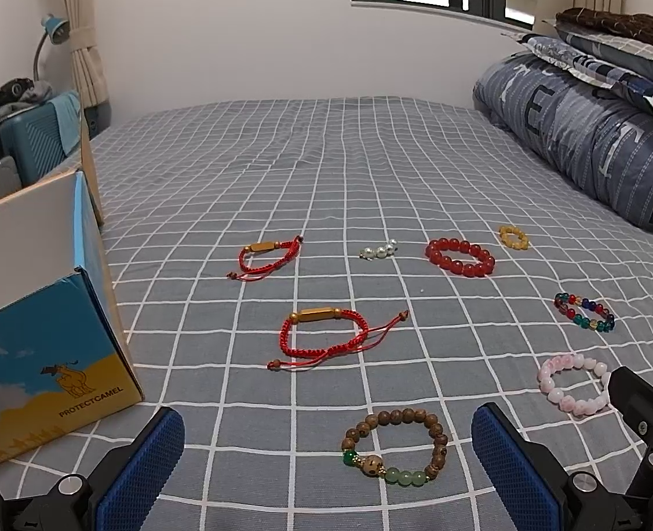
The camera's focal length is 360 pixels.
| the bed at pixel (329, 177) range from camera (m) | 0.645 |
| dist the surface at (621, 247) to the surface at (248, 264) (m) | 0.547 |
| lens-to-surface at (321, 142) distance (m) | 0.876 |
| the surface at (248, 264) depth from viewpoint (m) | 0.365 |
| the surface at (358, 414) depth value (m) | 0.212 |
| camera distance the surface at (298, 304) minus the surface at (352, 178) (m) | -0.331 |
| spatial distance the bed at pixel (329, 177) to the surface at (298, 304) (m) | 0.391 |
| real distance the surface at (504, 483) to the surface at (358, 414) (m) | 0.146 |
